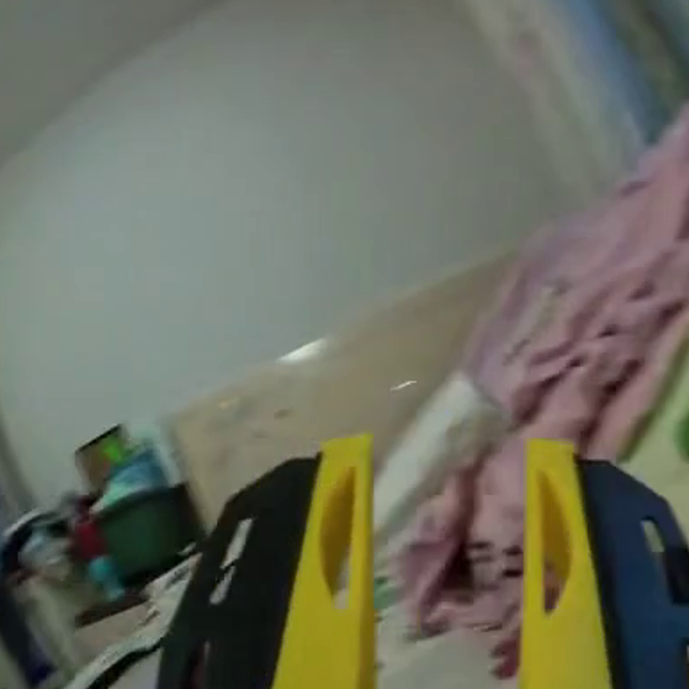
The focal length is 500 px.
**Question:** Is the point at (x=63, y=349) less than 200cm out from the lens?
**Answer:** No.

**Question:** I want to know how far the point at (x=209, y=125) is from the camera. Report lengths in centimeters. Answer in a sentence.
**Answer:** I'd estimate 363cm.

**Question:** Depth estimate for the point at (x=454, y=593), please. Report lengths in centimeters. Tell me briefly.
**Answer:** Looks like 55cm.

